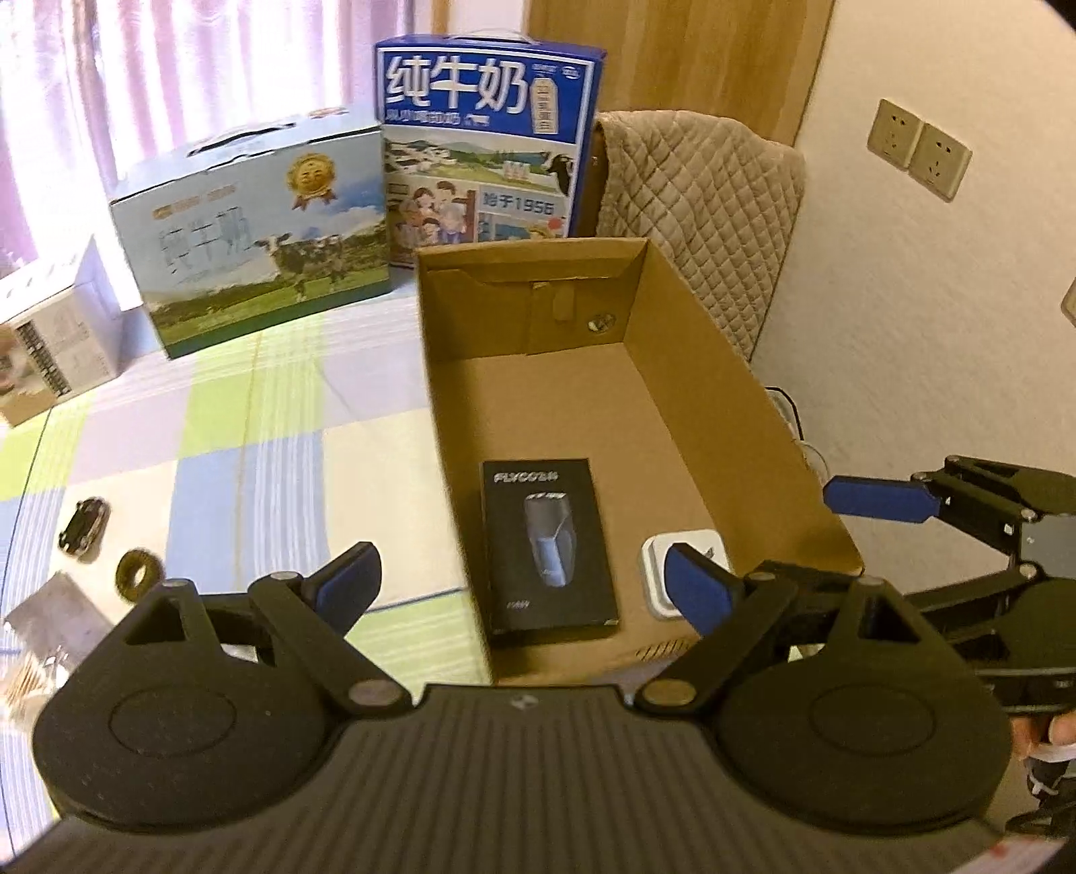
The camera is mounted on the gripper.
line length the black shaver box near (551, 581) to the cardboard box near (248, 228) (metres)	0.412
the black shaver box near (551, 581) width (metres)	0.077
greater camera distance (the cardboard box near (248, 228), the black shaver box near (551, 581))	cardboard box
